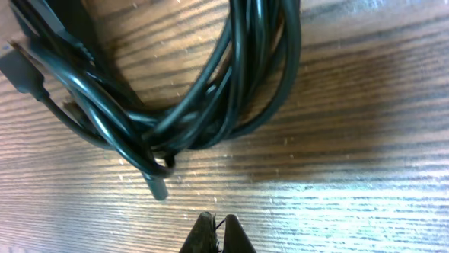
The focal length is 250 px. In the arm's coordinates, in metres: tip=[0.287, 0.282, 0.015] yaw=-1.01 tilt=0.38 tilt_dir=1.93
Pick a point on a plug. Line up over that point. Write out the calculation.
Plug: pixel (23, 75)
Where the gripper would land: (243, 192)
Error right in the picture ≈ -0.125 m
Error up in the picture ≈ 0.050 m
Picture right, in the arm's axes = (cos(yaw), sin(yaw)) = (cos(-1.01), sin(-1.01)) = (0.532, -0.847)
Picture up, in the arm's axes = (-sin(yaw), cos(yaw)) = (0.847, 0.532)
Move = error right · picture right + error up · picture up = -0.125 · (0.532, -0.847) + 0.050 · (0.847, 0.532) = (-0.024, 0.132) m
Goal = tip + move = (0.287, 0.282) + (-0.024, 0.132) = (0.263, 0.414) m
Length of the move = √((-0.024)² + 0.132²) = 0.134 m
Already lined up (within 0.02 m)? 0.134 ≥ 0.02, so no
